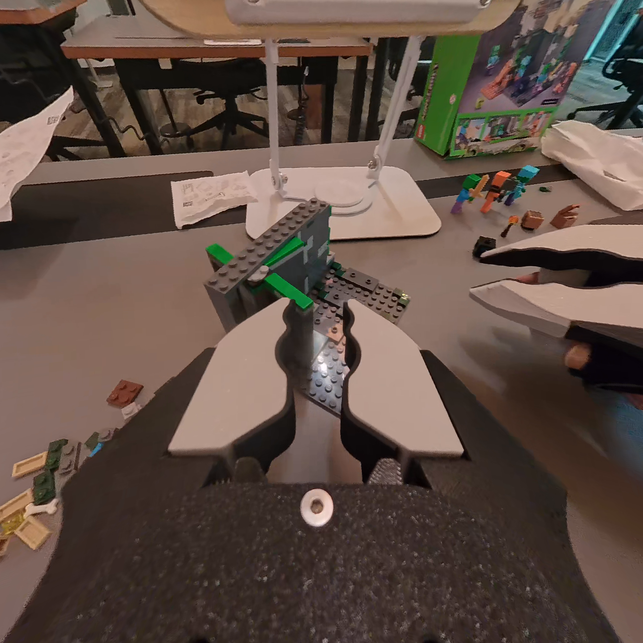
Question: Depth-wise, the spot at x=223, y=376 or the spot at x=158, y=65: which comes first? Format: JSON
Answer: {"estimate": "spot at x=223, y=376"}

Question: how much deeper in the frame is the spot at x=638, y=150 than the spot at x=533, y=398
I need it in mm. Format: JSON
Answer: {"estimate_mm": 165}

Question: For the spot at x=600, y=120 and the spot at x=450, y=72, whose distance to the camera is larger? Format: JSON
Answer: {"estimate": "spot at x=600, y=120"}

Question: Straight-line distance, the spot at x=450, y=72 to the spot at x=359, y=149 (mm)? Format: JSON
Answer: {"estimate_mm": 150}

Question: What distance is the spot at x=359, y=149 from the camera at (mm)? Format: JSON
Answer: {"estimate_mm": 447}

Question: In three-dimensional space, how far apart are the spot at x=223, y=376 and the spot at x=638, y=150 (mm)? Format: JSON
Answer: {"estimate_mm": 587}

